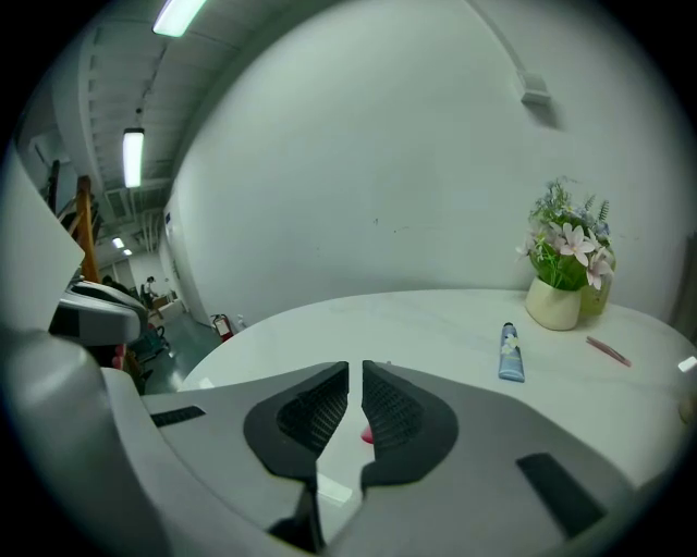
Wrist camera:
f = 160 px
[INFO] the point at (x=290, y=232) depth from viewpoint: 664 mm.
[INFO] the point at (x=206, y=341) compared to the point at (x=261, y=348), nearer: The point at (x=261, y=348).
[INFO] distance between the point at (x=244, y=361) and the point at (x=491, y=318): 512 mm.
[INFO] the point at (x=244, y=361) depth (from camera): 272 mm.
